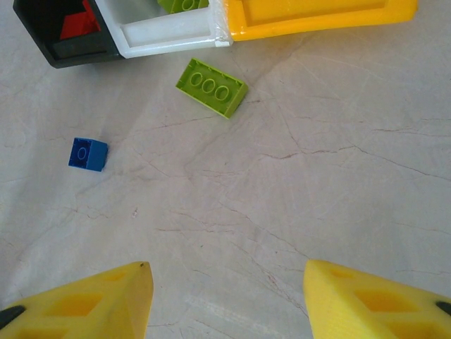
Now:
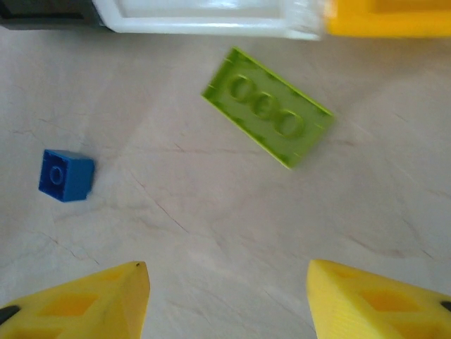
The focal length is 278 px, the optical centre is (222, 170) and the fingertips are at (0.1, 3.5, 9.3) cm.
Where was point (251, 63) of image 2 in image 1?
[203, 65]
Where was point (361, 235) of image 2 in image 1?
[269, 150]
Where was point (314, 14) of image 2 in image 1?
[225, 31]
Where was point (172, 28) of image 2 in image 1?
[158, 50]
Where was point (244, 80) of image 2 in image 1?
[199, 75]
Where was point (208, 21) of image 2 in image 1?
[176, 42]
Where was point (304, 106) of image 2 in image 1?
[231, 82]
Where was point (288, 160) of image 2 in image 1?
[224, 112]
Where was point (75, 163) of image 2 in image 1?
[95, 143]
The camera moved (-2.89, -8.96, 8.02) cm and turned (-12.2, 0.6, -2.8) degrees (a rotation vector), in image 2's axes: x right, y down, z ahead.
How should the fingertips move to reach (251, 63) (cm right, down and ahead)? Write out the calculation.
Same point in image 1: (203, 65)
Lens distortion: small
Corrected for the turn = (203, 65) rotated by (12.2, -0.6, 2.8) degrees = (205, -11)
Shift in y = -11 - 63 = -74 px
Pixels from centre = -11 - 170 = -181 px
Depth = (focal length * move down - pixels from centre * move ahead) / shift = (278 * (-8.96) - (-181) * 8.02) / (-74) = (-2490.88 - (-1451.62)) / (-74) = -1039.26 / (-74) = 14.0 cm
Right of the camera = (x - centre x) * depth / focal length = (251 - 222) * 14.0 / 278 = 1.5 cm
Down from the camera = (y - centre y) * depth / focal length = (63 - 170) * 14.0 / 278 = -5.4 cm
Offset = (right, down, depth) - fingertips = (1.5, -5.4, 14.0) - (0.1, 3.5, 9.3) = (1.4, -8.9, 4.7) cm
Would the fingertips close on that exact spot? no
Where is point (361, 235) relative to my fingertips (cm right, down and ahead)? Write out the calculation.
Same point in image 1: (269, 150)
Lens distortion: small
Corrected for the turn = (269, 150) rotated by (12.2, -0.6, 2.8) degrees = (270, 91)
Shift in y = 91 - 235 = -144 px
Pixels from centre = 91 - 170 = -79 px
Depth = (focal length * move down - pixels from centre * move ahead) / shift = (278 * (-8.96) - (-79) * 8.02) / (-144) = (-2490.88 - (-633.58)) / (-144) = -1857.3 / (-144) = 12.9 cm
Right of the camera = (x - centre x) * depth / focal length = (361 - 222) * 12.9 / 278 = 6.5 cm
Down from the camera = (y - centre y) * depth / focal length = (235 - 170) * 12.9 / 278 = 3.0 cm
Offset = (right, down, depth) - fingertips = (6.5, 3.0, 12.9) - (0.1, 3.5, 9.3) = (6.4, -0.5, 3.6) cm
Would the fingertips close on that exact spot? no
